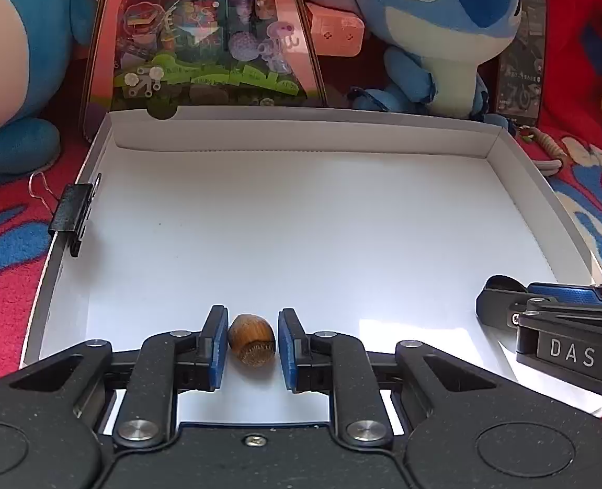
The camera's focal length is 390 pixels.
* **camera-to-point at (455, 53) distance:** 9.5 inches
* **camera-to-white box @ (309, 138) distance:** 10.1 inches
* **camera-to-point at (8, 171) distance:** 8.2 inches
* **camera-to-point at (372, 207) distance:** 9.4 inches
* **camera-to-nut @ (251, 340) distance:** 6.1 inches
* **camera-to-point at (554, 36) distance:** 12.8 inches
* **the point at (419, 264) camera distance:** 8.5 inches
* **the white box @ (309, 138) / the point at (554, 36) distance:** 13.1 inches
